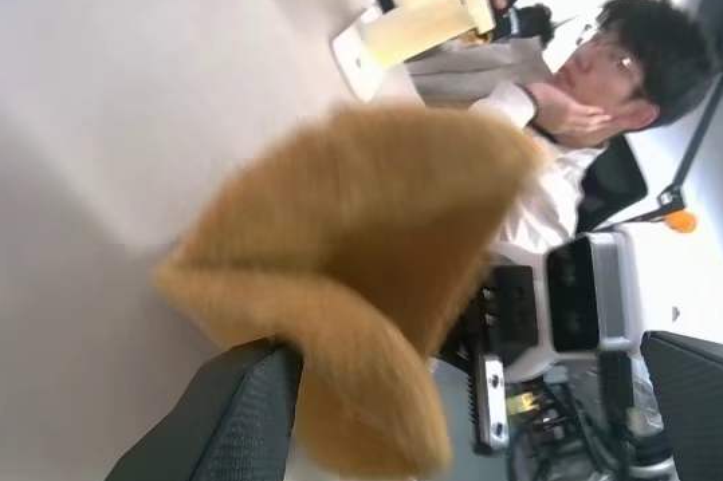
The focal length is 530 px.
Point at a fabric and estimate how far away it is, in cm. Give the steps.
Position in the image: (342, 248)
Endpoints: (194, 228), (461, 309)
Size in pixels = sqrt((461 - 194)^2 + (309 - 228)^2) = 279 px
Real size ≈ 6.6 cm
Depth = focal length * real size / size in pixels = 530 * 6.6 / 279 = 12.5 cm
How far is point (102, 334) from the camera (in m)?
0.116
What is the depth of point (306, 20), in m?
0.312
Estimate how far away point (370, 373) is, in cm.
9.8
